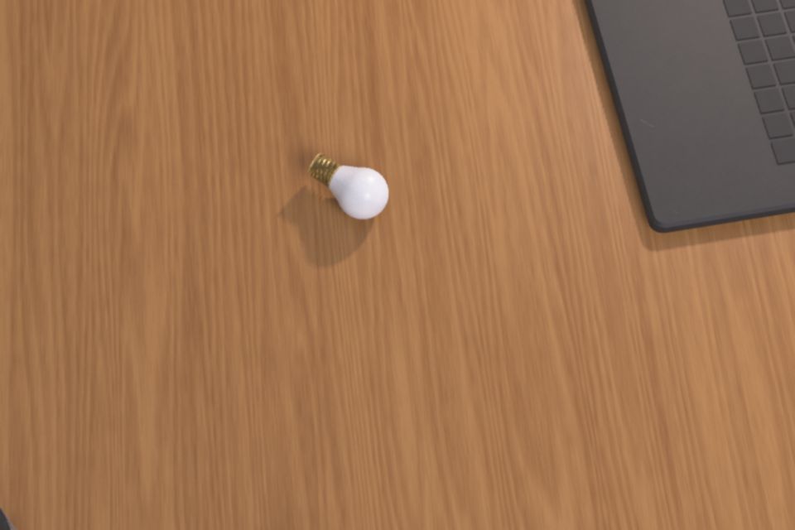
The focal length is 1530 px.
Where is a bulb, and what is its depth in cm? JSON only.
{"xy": [352, 186], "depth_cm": 94.3}
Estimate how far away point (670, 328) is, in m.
0.94
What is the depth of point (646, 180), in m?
0.97
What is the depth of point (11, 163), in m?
0.98
